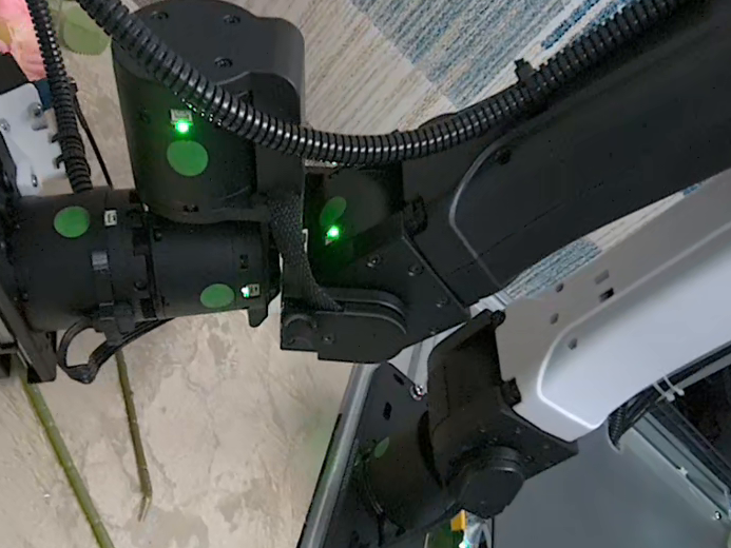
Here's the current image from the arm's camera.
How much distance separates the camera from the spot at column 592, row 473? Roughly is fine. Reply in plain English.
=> That's 666 mm.
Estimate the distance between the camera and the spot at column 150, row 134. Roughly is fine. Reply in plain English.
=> It's 251 mm away.
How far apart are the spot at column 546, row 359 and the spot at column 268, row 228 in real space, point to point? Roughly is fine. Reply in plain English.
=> Looks like 146 mm.
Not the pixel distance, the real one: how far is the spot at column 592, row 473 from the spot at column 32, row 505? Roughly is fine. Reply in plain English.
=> Straight line: 510 mm.
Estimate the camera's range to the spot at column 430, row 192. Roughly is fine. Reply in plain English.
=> Maybe 278 mm.
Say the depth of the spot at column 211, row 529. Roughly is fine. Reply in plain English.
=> Depth: 378 mm.
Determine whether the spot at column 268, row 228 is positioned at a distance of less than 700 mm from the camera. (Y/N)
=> Y
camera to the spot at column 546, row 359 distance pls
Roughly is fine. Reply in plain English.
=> Estimated at 341 mm.
